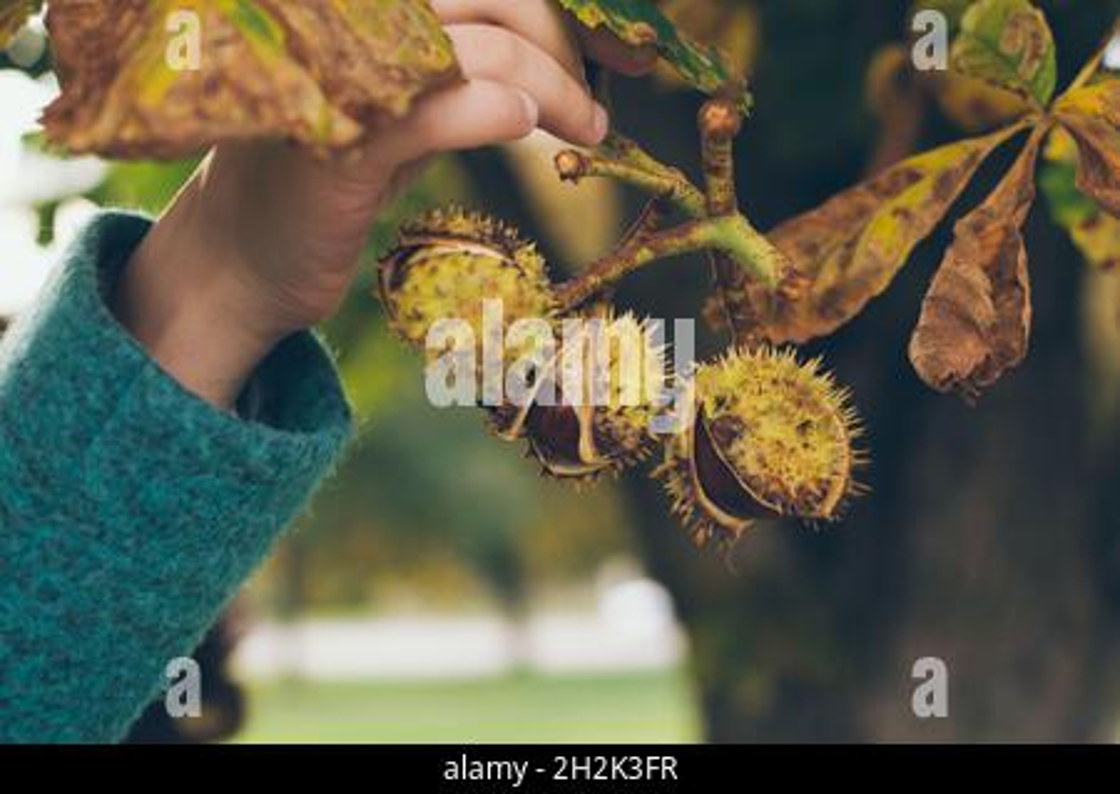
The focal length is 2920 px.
Q: How far is the surface at x=1, y=533 from me, looking through this camera in m? Roughly is fine.
A: 0.81 m.
Q: Estimate, in the real 3D scene, the distance from the surface at x=1, y=533 to the surface at x=51, y=573. Use m. Roughly is fine.
A: 0.02 m.
Q: Quick one: the spiky green husk at x=760, y=446 nearer the lens than the surface at x=33, y=51? Yes or no?
A: Yes.
Q: How far is the yellow autumn leaf at x=864, y=240 from where the picture was taken in m? Roughly is fine.
A: 0.76 m.
Q: What depth would a depth sensor at the camera report for the surface at x=51, y=573 in m? Roughly is fine.
A: 0.81 m.
